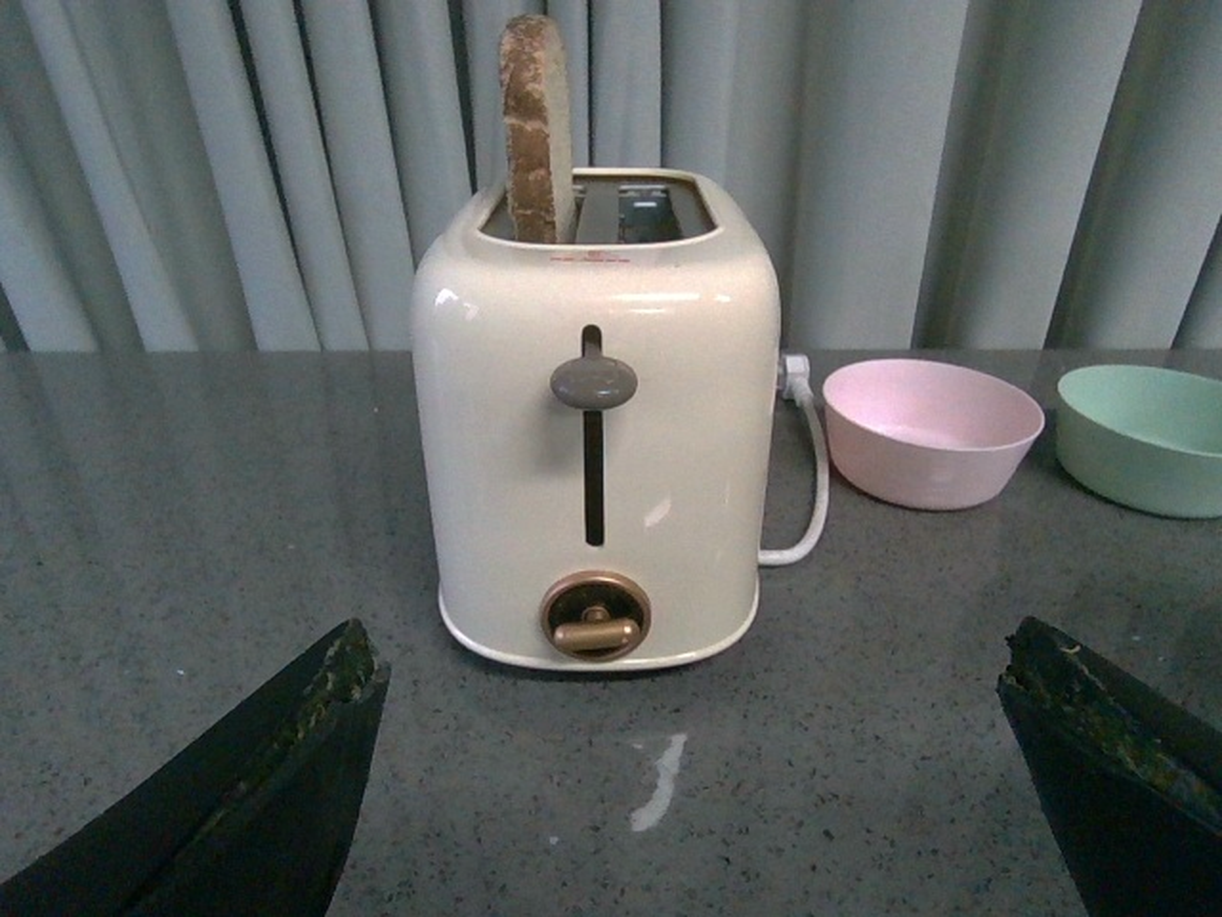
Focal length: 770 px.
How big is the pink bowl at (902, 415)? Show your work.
Actual size ≈ 10.9 cm
Edges: (829, 434), (1037, 434)
Size in the image = 1037 - 829 = 208 px
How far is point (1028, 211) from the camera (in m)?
0.566
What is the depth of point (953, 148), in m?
0.567
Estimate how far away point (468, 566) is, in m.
0.271
